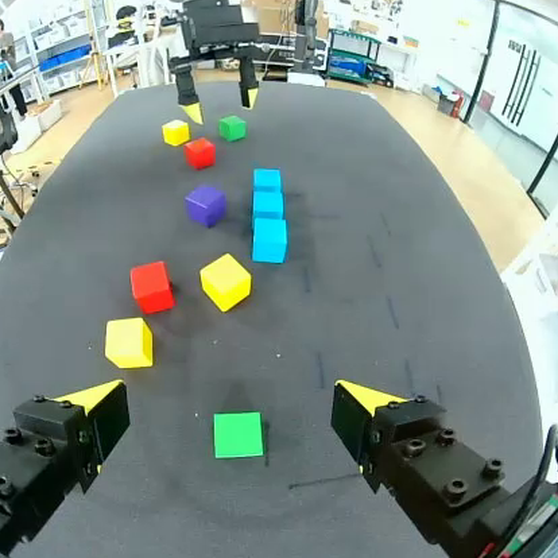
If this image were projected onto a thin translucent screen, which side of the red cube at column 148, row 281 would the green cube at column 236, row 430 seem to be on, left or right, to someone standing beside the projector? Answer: right
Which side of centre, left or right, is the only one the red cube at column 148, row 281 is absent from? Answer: right
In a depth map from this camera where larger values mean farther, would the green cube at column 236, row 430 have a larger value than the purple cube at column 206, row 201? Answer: no
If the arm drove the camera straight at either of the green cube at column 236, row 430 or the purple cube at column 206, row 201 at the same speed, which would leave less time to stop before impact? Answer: the green cube
